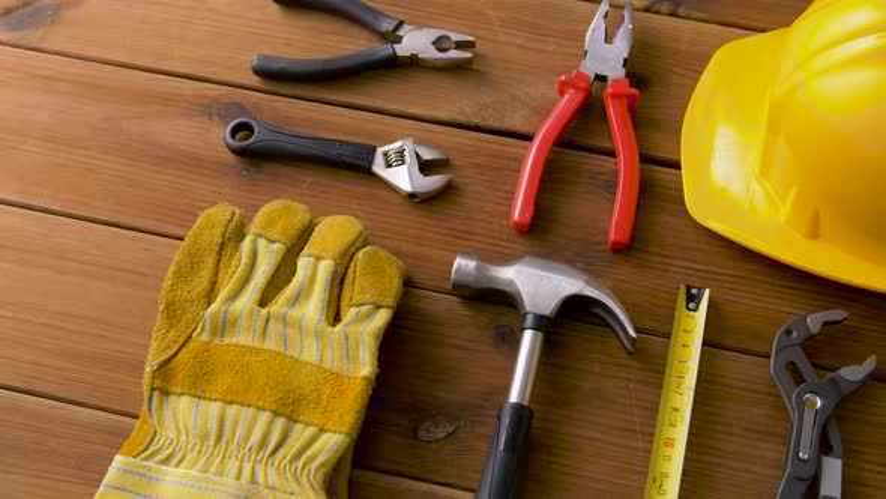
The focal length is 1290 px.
- What's the z-distance of the glove finger seen at (195, 278) from the camera? Tell me briefly.
- About 83.2 centimeters.
- Give me the depth of the wrench black handle seen at (295, 146). Tell me briefly.
- 89.9 centimeters.
- For this image, determine the depth of the pliers metal head seen at (433, 47). Tell me briefly.
- 93.3 centimeters or so.
- For this image, is the spot at (159, 409) less than 50 centimeters away from the camera?
- No.
